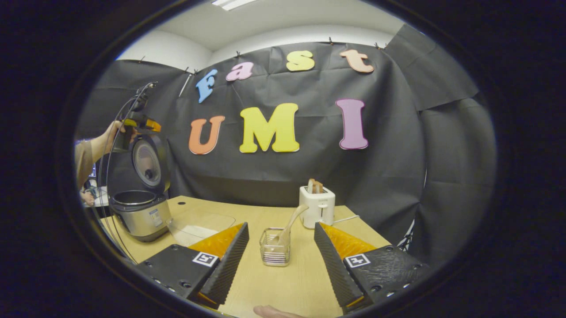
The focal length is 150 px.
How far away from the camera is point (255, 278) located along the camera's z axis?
24.5 centimetres

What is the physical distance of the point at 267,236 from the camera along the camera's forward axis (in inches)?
14.17

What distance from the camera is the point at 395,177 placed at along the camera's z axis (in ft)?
1.901

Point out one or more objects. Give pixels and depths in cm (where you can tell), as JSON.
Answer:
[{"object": "table", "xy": [287, 282]}, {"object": "toaster", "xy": [317, 205], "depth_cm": 50.7}, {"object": "rice cooker", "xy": [139, 212]}, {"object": "chopstick holder", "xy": [274, 252], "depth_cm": 29.6}]

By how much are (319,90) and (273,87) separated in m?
0.285

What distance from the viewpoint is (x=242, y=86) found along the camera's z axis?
826 mm

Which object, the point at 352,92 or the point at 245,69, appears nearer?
the point at 352,92

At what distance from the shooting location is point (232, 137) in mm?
850

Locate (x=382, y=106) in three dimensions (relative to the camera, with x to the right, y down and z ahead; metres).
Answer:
(0.552, -0.403, 0.564)

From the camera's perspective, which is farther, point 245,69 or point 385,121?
point 245,69

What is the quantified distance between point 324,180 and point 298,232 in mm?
346

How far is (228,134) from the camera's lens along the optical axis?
85.7cm

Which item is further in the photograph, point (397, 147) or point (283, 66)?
point (283, 66)

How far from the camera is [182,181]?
3.229 ft

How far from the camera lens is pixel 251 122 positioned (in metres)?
0.807

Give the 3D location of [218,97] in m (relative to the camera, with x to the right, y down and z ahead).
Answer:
(-0.465, -0.633, 0.890)

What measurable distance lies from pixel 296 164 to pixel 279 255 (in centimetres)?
52.9

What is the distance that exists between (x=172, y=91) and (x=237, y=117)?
89.9cm
